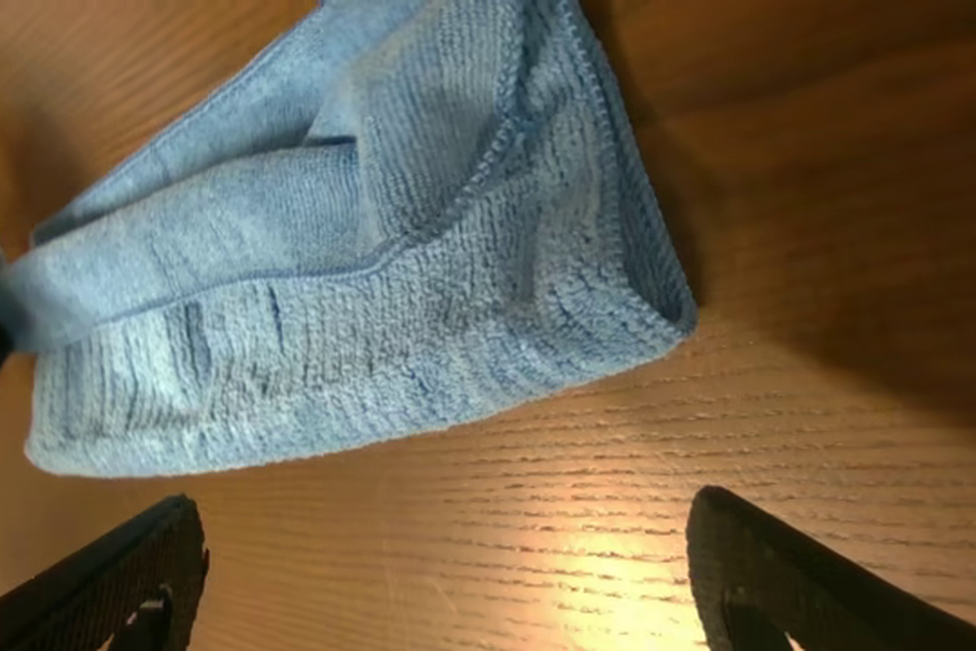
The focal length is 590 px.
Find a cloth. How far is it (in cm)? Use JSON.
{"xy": [412, 192], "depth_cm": 13.7}
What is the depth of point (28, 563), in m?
0.360
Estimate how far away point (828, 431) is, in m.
0.118
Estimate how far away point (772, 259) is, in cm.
12.2
